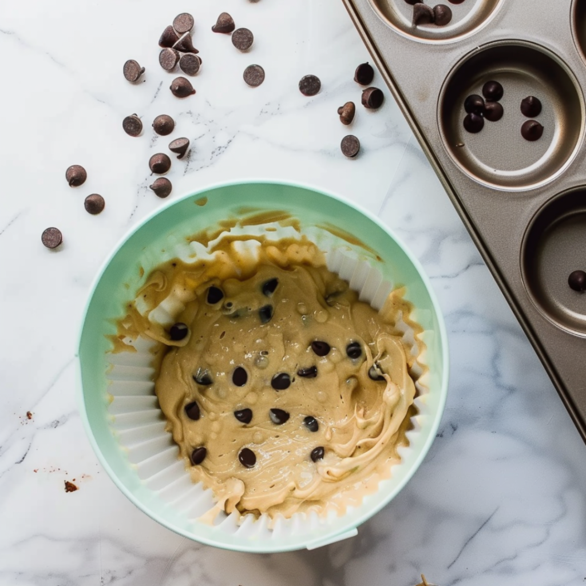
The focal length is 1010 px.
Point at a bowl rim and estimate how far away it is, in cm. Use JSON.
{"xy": [365, 514], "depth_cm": 45.1}
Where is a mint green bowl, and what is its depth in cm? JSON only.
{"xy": [130, 280], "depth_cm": 49.0}
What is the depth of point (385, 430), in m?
0.495
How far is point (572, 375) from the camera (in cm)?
51.2
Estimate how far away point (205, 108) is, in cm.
56.8
